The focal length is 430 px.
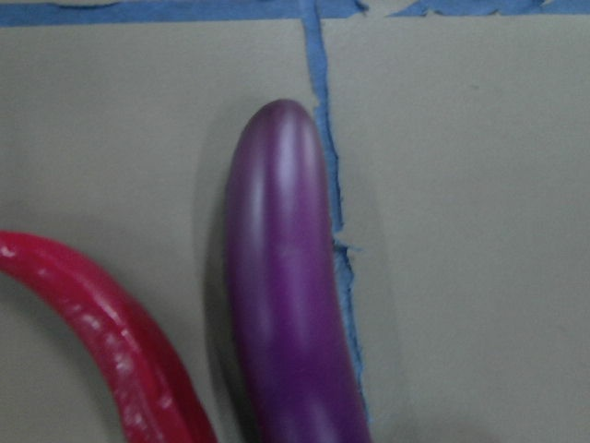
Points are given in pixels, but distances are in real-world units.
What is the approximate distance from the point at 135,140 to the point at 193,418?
111 mm

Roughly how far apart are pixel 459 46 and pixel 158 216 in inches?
6.56

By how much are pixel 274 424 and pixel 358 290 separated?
6.9cm

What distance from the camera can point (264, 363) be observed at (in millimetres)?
148

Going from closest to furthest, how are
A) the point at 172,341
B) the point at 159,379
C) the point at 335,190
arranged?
the point at 159,379, the point at 172,341, the point at 335,190

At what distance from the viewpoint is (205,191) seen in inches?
7.18

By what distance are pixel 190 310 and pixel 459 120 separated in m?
0.154

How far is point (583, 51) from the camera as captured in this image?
0.228m

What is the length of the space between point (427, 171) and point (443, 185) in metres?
0.011

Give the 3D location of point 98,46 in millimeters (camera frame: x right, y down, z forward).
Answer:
(-83, -74, 179)

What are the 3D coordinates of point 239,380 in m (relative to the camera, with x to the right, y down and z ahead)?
(-0.023, 0.065, 0.178)

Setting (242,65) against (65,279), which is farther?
(242,65)

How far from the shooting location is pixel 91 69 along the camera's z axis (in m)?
0.178

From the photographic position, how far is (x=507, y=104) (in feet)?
0.708

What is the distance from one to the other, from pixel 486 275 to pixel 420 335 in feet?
0.144

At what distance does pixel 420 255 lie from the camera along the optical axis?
19.9cm

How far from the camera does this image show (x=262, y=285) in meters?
0.147

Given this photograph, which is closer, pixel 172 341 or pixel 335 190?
pixel 172 341

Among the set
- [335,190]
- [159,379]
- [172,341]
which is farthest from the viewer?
[335,190]

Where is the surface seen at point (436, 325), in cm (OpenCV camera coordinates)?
(6.5, 4.7, 19.8)

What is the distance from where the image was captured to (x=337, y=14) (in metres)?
0.202

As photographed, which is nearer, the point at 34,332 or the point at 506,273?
the point at 34,332

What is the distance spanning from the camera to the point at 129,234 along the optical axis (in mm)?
175
